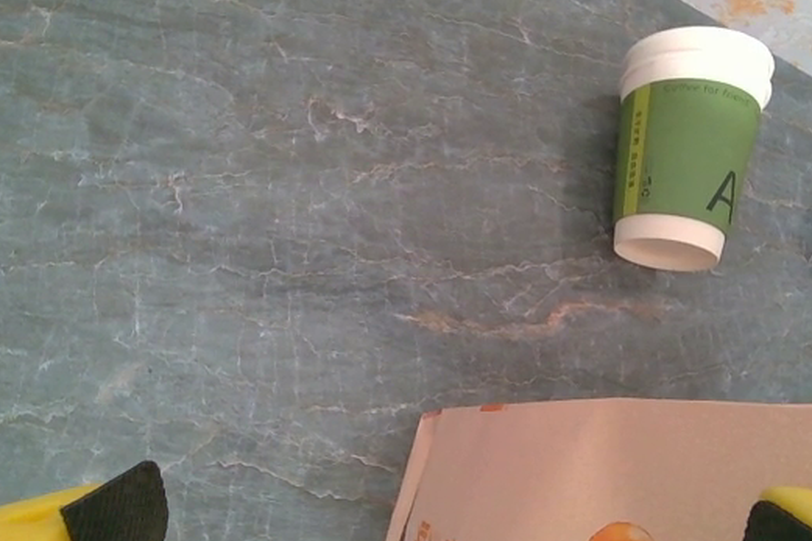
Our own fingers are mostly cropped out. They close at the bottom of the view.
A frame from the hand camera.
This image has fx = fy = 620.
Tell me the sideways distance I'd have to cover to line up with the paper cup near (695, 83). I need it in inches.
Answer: Roughly 6 in right.
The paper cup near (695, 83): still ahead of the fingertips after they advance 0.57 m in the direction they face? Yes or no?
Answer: no
